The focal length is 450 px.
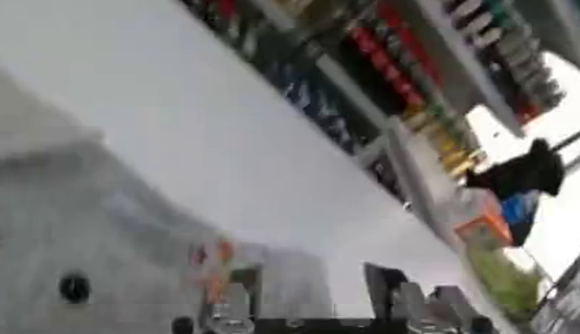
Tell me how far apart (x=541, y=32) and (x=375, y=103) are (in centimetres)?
85.2

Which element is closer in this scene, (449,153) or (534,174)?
(534,174)

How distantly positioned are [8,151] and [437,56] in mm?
1829

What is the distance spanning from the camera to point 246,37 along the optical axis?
4.699 ft

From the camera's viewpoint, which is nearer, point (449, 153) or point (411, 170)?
point (411, 170)

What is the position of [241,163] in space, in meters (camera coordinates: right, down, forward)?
(-0.047, -0.003, 0.439)

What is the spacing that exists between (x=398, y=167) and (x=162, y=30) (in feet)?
3.161

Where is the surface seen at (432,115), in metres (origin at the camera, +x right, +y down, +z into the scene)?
(0.524, -0.188, 1.653)

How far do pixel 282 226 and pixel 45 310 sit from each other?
9.78 inches

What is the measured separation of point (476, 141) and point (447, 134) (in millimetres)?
165

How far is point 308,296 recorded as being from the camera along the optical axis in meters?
0.391

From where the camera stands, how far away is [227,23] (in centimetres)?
134.8

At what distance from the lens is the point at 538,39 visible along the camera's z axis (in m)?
1.870

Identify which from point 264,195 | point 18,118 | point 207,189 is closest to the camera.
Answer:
point 18,118

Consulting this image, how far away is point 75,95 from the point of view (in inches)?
12.19

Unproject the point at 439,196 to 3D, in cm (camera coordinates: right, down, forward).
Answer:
(40.4, 7.9, 121.6)

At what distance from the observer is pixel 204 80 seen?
1.582 ft

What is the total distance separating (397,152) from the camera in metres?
1.341

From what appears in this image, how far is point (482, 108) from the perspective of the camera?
6.686 feet

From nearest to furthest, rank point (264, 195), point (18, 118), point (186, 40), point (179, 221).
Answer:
1. point (18, 118)
2. point (179, 221)
3. point (264, 195)
4. point (186, 40)

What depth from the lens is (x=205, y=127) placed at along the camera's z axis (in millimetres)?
423

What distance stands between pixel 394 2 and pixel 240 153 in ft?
4.635

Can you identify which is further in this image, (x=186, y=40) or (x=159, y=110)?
(x=186, y=40)
